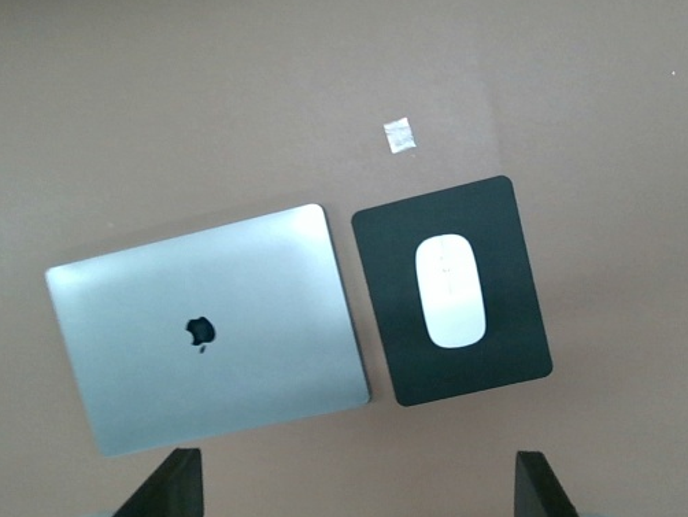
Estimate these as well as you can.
### Someone faces the lens and wants the white mouse. Starting from the closed silver laptop, which way should they reach, their right or left?
left

### If someone looks at a mirrored copy of this photo, which side, right or left, should they search for the white mouse?
left

### Which thirds line could the closed silver laptop reach without crossing the centre of the frame: left or right?
left

